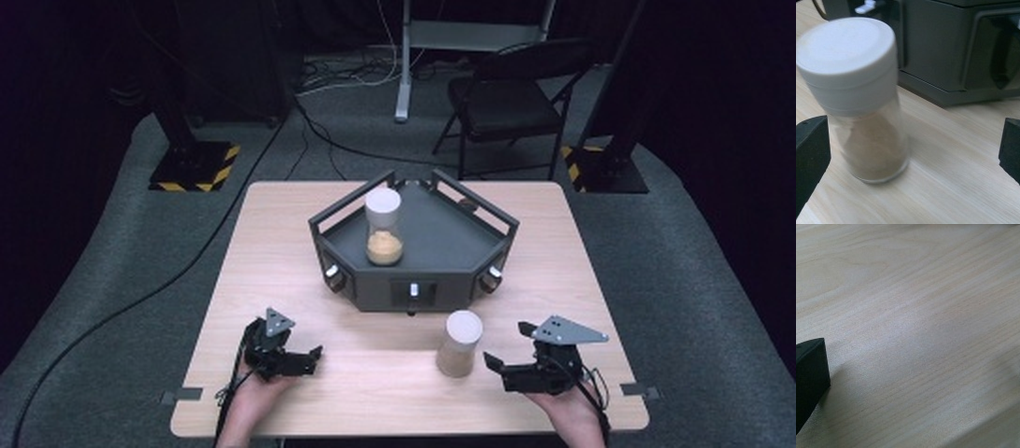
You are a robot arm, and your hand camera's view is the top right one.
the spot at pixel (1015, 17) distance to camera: 15.6 cm
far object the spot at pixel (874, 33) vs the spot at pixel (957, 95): the spot at pixel (957, 95)
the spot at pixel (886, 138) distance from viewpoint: 15.4 cm
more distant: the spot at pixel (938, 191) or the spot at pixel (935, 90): the spot at pixel (935, 90)
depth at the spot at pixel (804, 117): 24.5 cm
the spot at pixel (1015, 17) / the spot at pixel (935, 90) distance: 9.8 cm
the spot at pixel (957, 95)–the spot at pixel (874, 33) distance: 13.1 cm
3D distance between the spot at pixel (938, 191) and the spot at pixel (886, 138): 7.7 cm
